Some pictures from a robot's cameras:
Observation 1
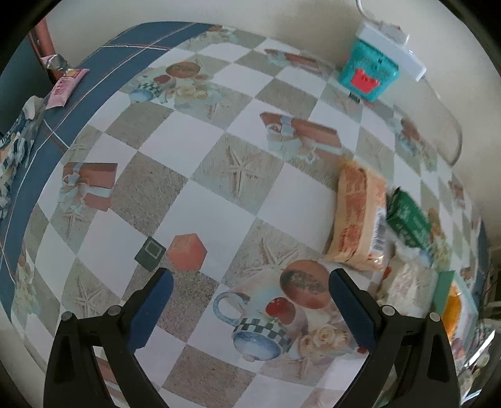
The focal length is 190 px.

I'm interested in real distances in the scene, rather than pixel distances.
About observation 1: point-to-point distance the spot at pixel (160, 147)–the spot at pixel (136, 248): 9.7 cm
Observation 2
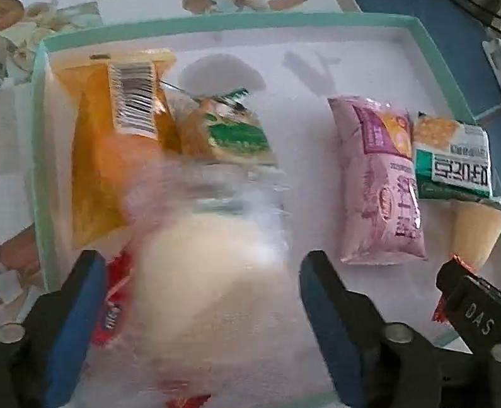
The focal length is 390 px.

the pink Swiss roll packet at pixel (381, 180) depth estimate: 20.6 cm
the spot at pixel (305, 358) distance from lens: 20.7 cm
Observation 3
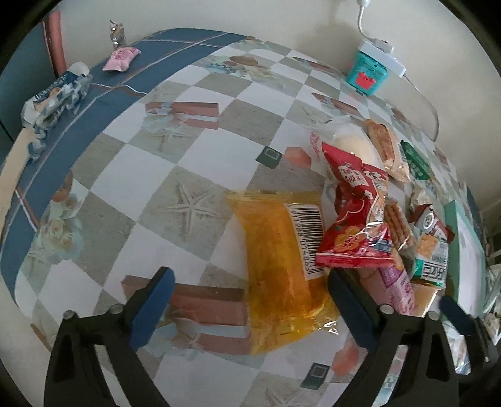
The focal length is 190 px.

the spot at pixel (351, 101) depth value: 27.9 cm
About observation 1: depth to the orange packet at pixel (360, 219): 13.8 cm
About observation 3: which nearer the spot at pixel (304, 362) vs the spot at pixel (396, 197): the spot at pixel (304, 362)
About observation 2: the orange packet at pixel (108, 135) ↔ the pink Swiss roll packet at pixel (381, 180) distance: 14.4 cm
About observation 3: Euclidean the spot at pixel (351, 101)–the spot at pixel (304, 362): 39.9 cm
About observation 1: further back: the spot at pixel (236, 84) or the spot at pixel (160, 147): the spot at pixel (236, 84)
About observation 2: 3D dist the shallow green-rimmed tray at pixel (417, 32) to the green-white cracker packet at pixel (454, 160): 12.3 cm
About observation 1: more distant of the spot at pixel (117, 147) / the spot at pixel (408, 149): the spot at pixel (408, 149)
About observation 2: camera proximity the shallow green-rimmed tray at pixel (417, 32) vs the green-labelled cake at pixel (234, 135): the green-labelled cake
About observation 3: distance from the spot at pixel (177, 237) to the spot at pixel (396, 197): 26.3 cm
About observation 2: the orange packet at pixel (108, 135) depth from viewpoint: 16.9 cm
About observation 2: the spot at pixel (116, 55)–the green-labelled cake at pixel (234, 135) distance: 8.6 cm
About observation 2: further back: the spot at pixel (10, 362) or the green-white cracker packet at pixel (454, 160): the green-white cracker packet at pixel (454, 160)
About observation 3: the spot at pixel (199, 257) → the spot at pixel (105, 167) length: 13.0 cm
